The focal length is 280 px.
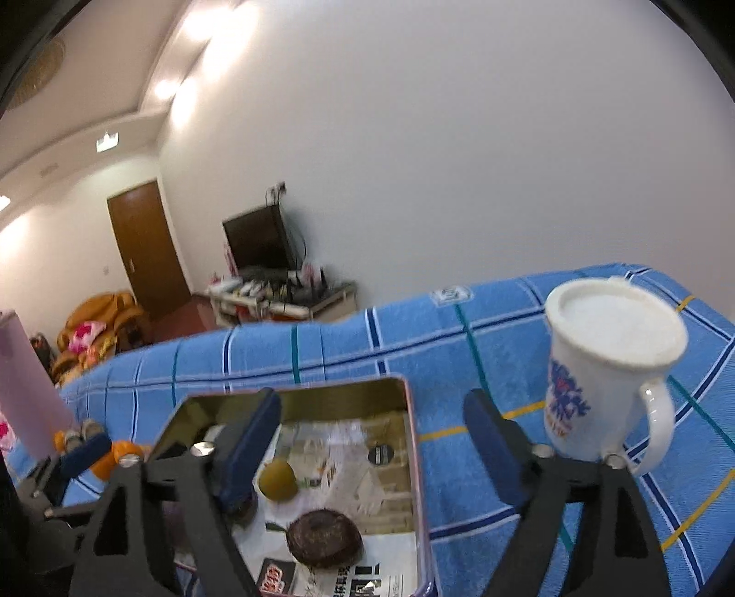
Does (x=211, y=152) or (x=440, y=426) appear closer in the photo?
(x=440, y=426)

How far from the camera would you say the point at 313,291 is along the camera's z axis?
4.715 feet

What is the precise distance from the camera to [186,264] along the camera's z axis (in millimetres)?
3531

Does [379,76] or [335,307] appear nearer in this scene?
[379,76]

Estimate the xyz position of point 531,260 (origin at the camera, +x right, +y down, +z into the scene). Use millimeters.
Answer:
(625, -219, 956)

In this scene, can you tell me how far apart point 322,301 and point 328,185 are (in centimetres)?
62.3

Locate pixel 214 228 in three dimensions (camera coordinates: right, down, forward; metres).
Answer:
(-1.562, -0.875, 2.415)

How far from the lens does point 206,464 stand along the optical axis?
0.211 ft

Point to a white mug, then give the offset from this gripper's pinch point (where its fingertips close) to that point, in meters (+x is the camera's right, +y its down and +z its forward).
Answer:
(606,367), offset (0.111, -0.012, -0.031)

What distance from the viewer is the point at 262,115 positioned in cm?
139.5

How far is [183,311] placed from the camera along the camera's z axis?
343.3 cm

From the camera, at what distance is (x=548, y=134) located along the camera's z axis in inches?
26.83

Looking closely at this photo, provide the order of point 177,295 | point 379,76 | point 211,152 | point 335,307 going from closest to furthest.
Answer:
point 379,76 < point 335,307 < point 211,152 < point 177,295

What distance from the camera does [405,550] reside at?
116 mm

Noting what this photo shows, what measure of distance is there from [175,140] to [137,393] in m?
3.659

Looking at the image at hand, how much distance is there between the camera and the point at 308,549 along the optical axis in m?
0.104

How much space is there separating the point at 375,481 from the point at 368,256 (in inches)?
53.18

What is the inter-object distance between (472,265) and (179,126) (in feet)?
11.190
